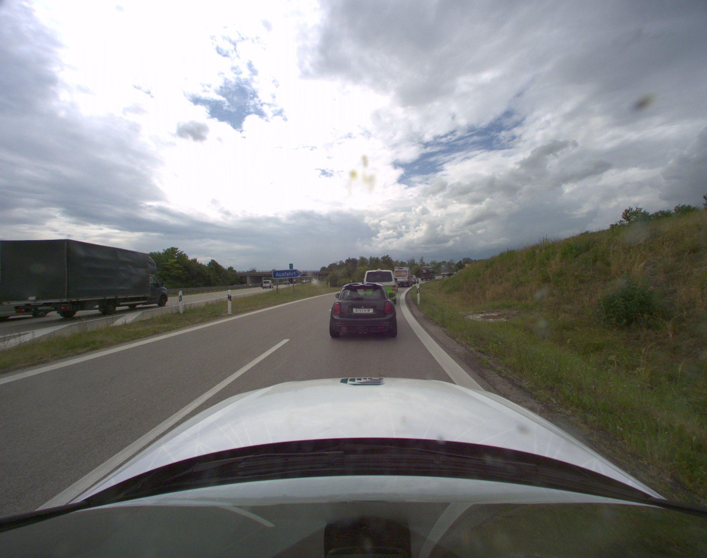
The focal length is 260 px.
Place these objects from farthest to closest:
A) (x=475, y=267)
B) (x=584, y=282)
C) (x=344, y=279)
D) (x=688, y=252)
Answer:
(x=344, y=279) > (x=475, y=267) > (x=584, y=282) > (x=688, y=252)

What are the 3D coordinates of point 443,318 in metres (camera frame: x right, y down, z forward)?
(2.99, 1.41, 9.28)

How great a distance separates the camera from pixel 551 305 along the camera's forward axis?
8987 mm

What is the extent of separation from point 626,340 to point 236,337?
30.1 ft

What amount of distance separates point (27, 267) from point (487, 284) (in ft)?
67.8

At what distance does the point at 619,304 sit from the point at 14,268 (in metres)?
18.0

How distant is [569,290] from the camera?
8.82 meters

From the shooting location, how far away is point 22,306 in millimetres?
9124

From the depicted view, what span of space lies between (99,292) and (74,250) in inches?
84.4

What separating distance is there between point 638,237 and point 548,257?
3766 millimetres

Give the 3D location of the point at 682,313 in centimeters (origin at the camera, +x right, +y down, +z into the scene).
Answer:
(673, 74, 550)

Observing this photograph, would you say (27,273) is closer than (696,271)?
No

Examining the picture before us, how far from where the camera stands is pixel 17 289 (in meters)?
9.06

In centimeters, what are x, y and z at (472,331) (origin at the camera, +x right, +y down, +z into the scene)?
(297, 139, 689)

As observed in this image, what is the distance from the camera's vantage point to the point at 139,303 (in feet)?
49.8

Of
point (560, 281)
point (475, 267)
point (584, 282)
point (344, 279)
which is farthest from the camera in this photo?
point (344, 279)

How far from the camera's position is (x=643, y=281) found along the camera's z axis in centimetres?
605

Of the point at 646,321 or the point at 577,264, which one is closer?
the point at 646,321

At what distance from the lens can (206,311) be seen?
1318 centimetres

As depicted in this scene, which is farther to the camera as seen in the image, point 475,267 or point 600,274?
point 475,267

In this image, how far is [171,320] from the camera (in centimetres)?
1034

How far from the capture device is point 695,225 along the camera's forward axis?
25.2 feet

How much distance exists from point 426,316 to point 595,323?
16.6 ft
